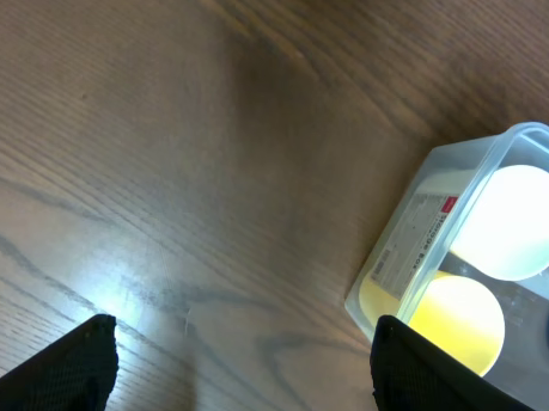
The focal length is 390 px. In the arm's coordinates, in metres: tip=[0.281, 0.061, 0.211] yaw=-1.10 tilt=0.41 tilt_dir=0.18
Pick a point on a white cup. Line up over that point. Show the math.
White cup: pixel (511, 240)
Spot straight below the gripper: (202, 221)
Offset right in the picture ≈ 0.197 m
Offset up in the picture ≈ -0.001 m
Picture right, in the arm's axes = (cos(yaw), sin(yaw)) = (cos(-1.10), sin(-1.10)) = (0.454, -0.891)
Picture up, in the arm's axes = (-sin(yaw), cos(yaw)) = (0.891, 0.454)
Move = offset right · picture right + offset up · picture up = 0.197 · (0.454, -0.891) + (-0.001) · (0.891, 0.454) = (0.089, -0.176) m
New position = tip + move = (0.281, 0.061) + (0.089, -0.176) = (0.370, -0.115) m
Distance to move = √(0.089² + (-0.176)²) = 0.197 m
Lined up before moving (within 0.02 m)? 0.197 ≥ 0.02, so no
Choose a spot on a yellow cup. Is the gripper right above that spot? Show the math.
Yellow cup: pixel (457, 319)
Spot straight below the gripper: (202, 221)
Offset right in the picture ≈ 0.165 m
Offset up in the picture ≈ -0.055 m
Picture right, in the arm's axes = (cos(yaw), sin(yaw)) = (cos(-1.10), sin(-1.10)) = (0.454, -0.891)
Picture up, in the arm's axes = (-sin(yaw), cos(yaw)) = (0.891, 0.454)
Move = offset right · picture right + offset up · picture up = 0.165 · (0.454, -0.891) + (-0.055) · (0.891, 0.454) = (0.026, -0.172) m
New position = tip + move = (0.281, 0.061) + (0.026, -0.172) = (0.307, -0.111) m
Distance to move = √(0.026² + (-0.172)²) = 0.174 m
Lined up (within 0.02 m)? 0.174 ≥ 0.02, so no
